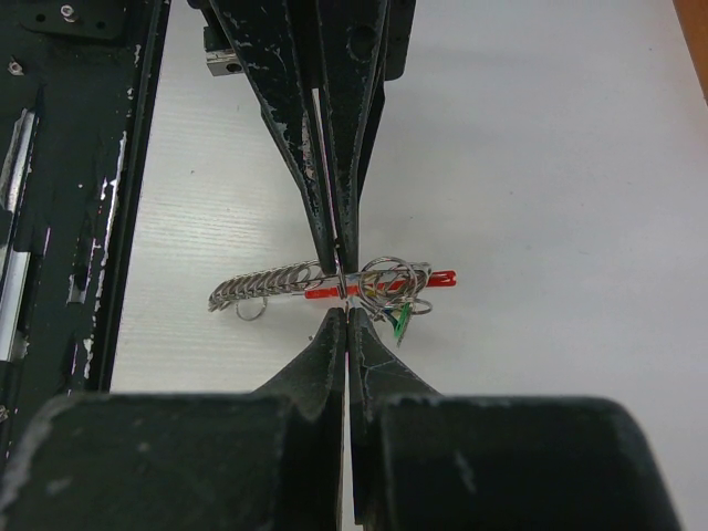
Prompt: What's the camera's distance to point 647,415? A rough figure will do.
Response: 31 cm

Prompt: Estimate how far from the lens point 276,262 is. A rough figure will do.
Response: 30 cm

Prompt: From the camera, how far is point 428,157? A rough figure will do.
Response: 32 cm

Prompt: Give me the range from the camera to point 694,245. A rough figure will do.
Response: 34 cm

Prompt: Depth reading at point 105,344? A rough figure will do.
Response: 28 cm

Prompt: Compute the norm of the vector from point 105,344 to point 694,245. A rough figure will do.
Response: 44 cm

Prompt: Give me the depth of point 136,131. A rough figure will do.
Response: 30 cm

